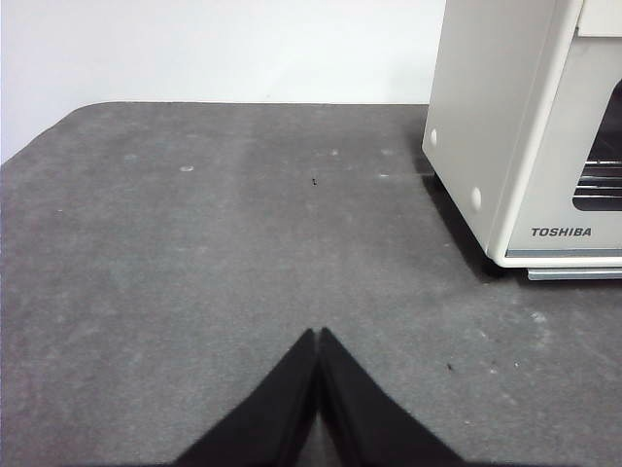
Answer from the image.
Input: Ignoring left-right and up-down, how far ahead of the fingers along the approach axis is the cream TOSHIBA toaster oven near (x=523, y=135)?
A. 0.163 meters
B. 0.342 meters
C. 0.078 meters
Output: A.
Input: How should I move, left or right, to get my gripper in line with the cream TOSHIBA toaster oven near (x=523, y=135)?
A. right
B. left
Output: A.
